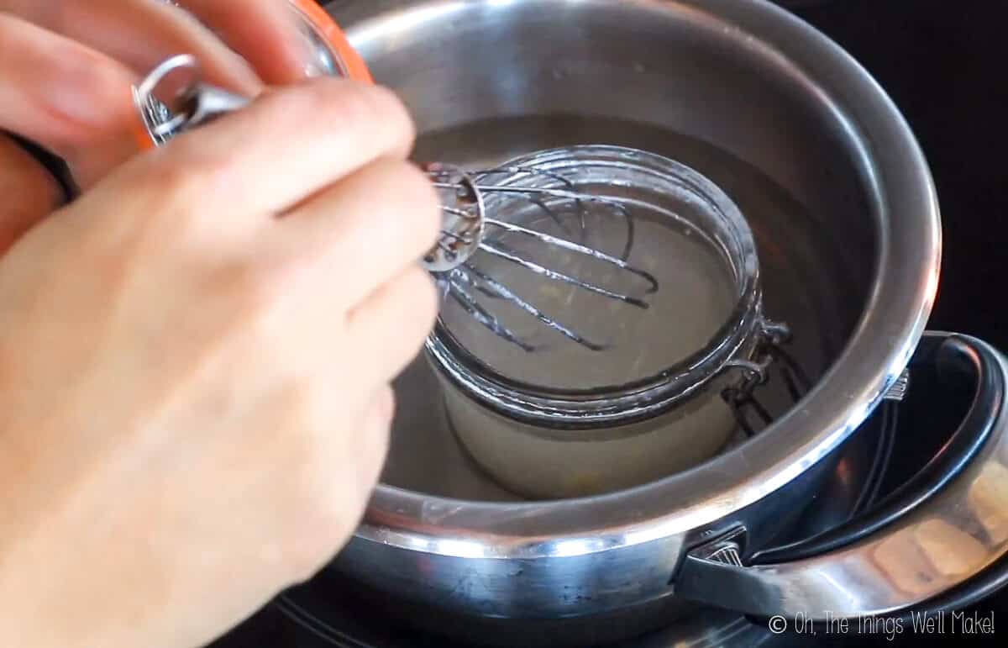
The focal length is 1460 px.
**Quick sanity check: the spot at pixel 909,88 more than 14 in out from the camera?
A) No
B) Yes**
B

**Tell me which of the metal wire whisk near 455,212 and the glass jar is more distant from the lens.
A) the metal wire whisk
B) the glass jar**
B

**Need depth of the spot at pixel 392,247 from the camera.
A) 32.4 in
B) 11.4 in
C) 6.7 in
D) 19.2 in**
B

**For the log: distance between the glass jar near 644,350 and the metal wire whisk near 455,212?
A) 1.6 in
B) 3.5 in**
B

